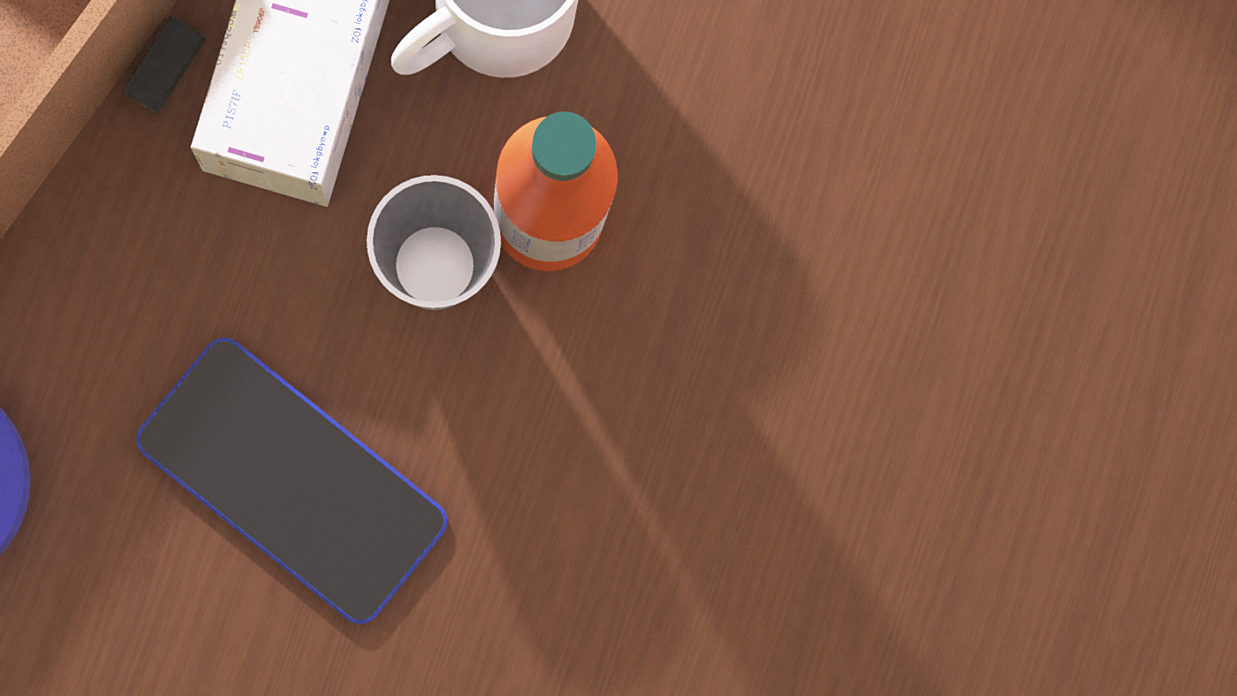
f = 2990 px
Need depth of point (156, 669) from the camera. 1.58m
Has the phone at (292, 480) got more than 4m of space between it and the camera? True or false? false
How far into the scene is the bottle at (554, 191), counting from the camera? 1.43m
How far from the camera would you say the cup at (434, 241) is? 1.61m
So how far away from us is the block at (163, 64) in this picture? 1.60m
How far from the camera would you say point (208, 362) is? 1.59m
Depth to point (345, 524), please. 1.59m
